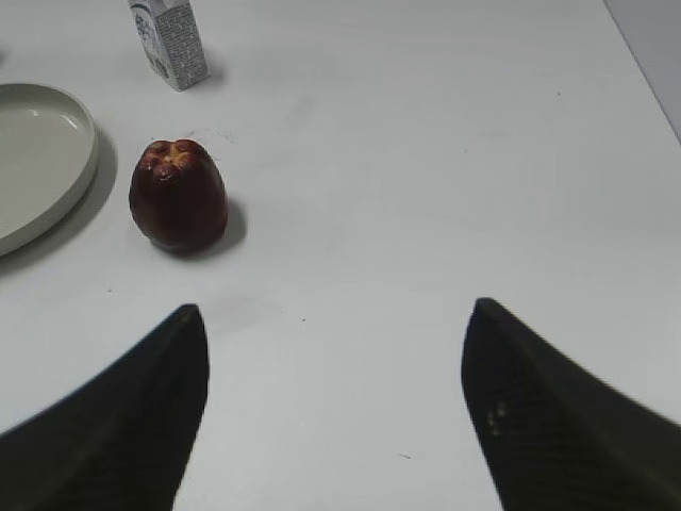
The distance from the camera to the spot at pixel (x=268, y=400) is 355 millimeters.
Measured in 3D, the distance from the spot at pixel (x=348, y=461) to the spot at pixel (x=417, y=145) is 283 millimeters.
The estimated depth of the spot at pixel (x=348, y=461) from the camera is 329 millimeters.
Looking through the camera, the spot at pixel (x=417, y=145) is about 486 millimeters away.
